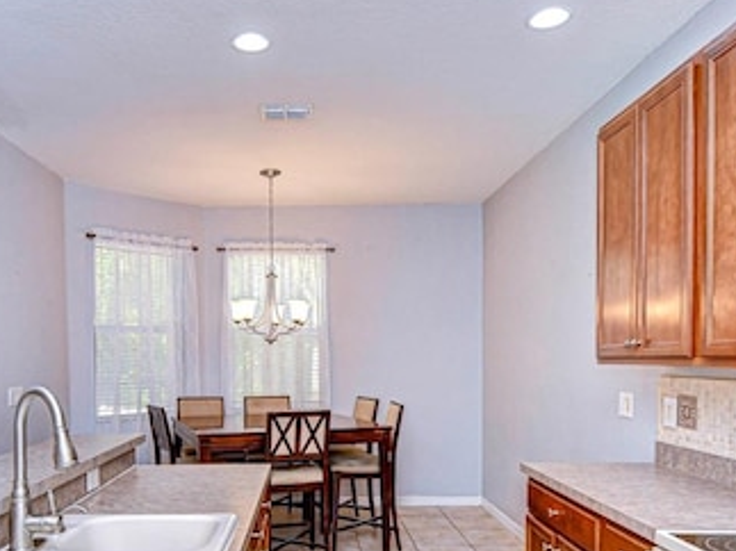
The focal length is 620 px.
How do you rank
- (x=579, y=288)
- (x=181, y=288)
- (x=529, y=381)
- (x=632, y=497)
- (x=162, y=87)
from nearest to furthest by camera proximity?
1. (x=632, y=497)
2. (x=162, y=87)
3. (x=579, y=288)
4. (x=529, y=381)
5. (x=181, y=288)

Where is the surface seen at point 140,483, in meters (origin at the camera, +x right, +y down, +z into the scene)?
(-0.91, 0.83, 2.30)

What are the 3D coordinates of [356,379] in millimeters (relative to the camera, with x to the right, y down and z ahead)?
(-125, 916, 5310)

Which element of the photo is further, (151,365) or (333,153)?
(151,365)

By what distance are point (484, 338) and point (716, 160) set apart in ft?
11.4

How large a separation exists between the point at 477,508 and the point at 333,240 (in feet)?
8.46

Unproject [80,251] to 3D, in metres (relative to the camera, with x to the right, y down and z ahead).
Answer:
(-2.14, -0.17, 4.41)

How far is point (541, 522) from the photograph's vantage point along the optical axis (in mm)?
2464

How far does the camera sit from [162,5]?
7.23ft

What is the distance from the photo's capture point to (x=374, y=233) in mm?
5472

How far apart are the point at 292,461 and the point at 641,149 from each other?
2.63 meters

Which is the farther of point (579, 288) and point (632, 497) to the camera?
point (579, 288)

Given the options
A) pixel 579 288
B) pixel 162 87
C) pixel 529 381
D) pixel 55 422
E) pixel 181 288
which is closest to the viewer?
pixel 55 422

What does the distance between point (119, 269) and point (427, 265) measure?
2.57 m

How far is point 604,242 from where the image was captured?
262cm

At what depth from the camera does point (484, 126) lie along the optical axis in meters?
3.63

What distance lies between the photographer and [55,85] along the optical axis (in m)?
2.76

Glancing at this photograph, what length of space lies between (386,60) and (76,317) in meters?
3.03

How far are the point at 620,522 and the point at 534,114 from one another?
2252mm

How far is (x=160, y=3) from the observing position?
2188 mm

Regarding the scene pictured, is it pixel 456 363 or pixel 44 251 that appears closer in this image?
pixel 44 251

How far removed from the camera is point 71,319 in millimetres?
4335

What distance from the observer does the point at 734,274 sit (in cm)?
187
